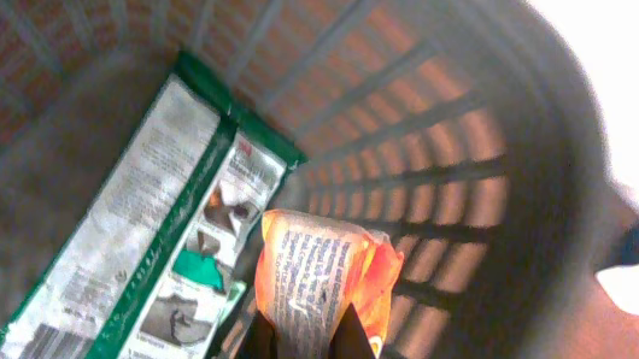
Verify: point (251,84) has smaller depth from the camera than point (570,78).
No.
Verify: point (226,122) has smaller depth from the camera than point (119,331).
No.
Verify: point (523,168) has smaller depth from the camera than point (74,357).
Yes.
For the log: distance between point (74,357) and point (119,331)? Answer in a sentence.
Going straight from point (74,357) to point (119,331) covers 3.0 cm.
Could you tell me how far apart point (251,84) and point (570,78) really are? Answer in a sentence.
The estimated distance from point (570,78) to point (251,84) is 20.3 cm.
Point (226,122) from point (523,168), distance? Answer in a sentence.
The real-world distance between point (226,122) and point (523,168) is approximately 23.0 cm.
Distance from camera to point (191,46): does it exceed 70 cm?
No.
